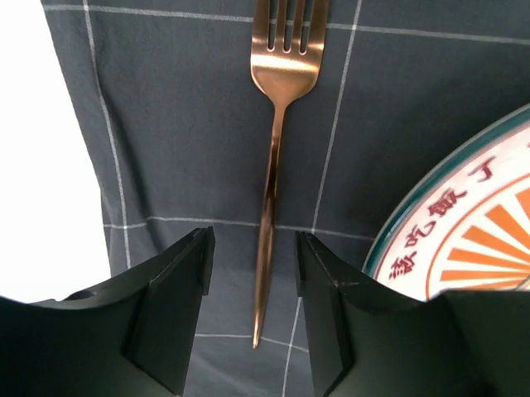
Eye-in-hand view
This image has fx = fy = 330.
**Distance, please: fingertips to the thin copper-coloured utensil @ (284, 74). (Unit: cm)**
7.1

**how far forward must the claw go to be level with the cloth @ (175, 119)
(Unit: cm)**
3.3

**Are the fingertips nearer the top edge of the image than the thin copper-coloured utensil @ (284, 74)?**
no

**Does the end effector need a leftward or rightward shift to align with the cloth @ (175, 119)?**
left

